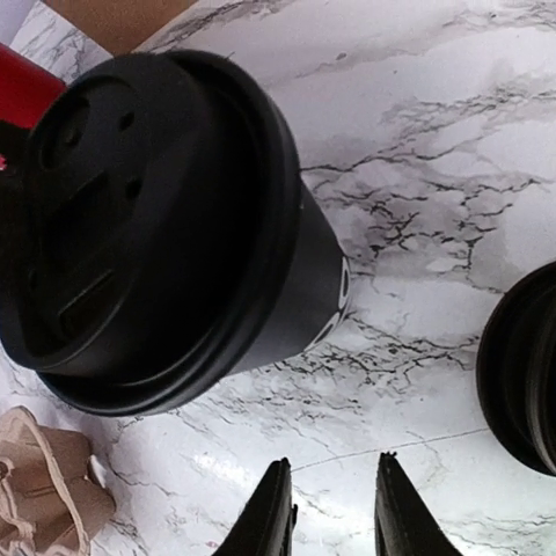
(1) To approach the black cup at (182, 265) from the side facing the red cup at (9, 87), do I come in from the left or right, in the camera view?
Solution: Left.
(2) From the camera's view, which way should the red cup at (9, 87) not be slid if it is meant to get closer to the black cup at (182, 265) sideways: right or left?
Solution: Left.
(3) If you cropped rows off the bottom of the photo one at a time, which of the red cup at (9, 87) or the black cup at (182, 265) would disappear first?
Solution: The black cup.
(4) Would the red cup at (9, 87) take up more of the picture if it were relocated to the black cup at (182, 265)'s position?
Solution: Yes.
